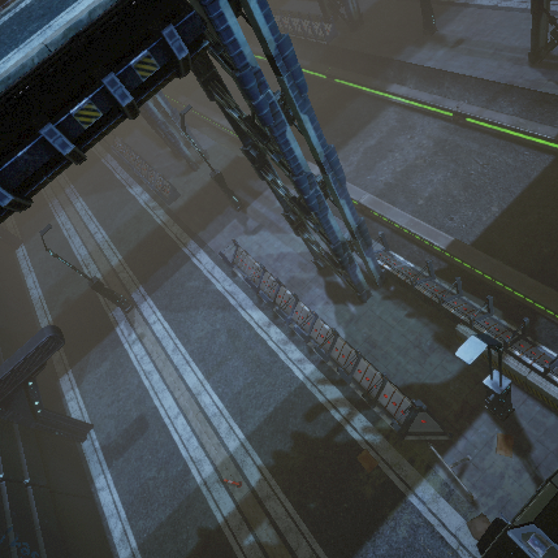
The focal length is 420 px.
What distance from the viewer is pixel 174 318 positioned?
775 inches

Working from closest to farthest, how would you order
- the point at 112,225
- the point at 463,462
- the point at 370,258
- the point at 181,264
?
the point at 463,462
the point at 370,258
the point at 181,264
the point at 112,225

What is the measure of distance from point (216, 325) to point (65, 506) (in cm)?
822

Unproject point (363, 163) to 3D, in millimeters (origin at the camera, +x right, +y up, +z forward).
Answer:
(4454, 6044, 21543)

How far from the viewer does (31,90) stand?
6656 millimetres

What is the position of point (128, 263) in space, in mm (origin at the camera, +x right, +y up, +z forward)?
(-8312, 860, 23603)

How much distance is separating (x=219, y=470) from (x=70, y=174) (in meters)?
27.3

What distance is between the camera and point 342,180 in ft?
38.2

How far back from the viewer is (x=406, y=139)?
69.4ft

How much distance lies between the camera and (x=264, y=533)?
12858 mm

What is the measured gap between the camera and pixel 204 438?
1555cm

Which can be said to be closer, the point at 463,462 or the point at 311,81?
the point at 463,462

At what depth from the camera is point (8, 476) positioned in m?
13.5

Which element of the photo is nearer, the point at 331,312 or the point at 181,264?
the point at 331,312

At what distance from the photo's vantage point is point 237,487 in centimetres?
1402

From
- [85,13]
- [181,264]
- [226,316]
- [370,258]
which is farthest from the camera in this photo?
[181,264]

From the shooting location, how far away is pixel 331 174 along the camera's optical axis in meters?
11.4

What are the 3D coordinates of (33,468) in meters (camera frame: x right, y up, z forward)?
(-8.29, -6.44, 14.58)

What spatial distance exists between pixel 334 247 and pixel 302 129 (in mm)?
4023

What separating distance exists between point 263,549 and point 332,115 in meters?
22.2

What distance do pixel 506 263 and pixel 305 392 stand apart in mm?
8972

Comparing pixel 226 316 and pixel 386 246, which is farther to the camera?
pixel 226 316

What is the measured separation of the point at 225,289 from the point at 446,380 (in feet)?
34.1
